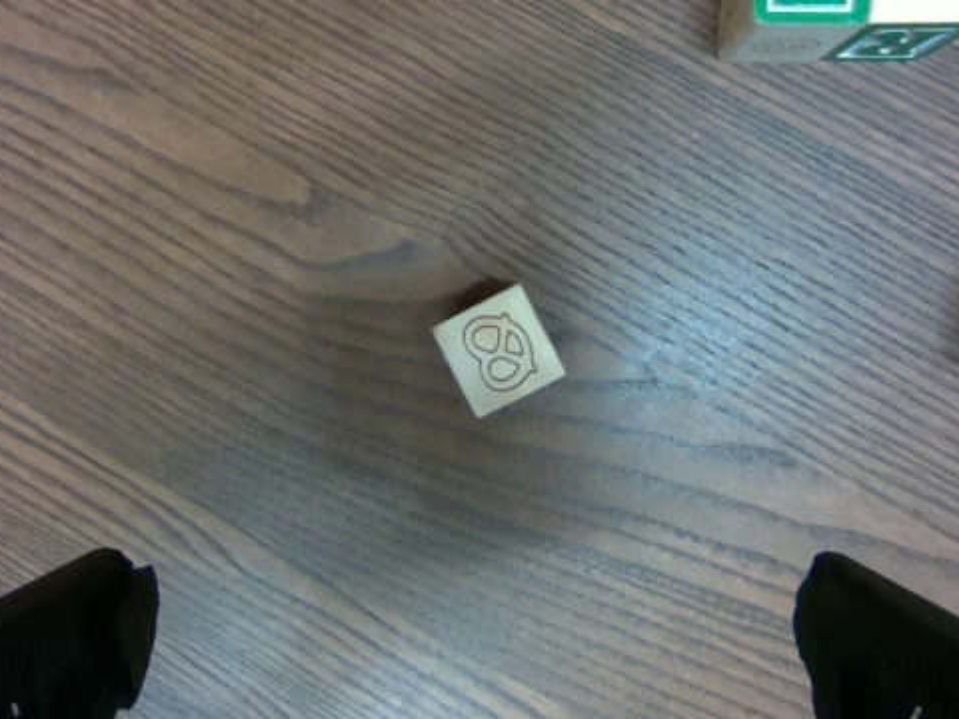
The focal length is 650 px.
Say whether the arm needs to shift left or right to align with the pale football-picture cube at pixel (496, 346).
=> Right.
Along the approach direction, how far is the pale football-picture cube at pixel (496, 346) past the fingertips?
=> 4.0 in.
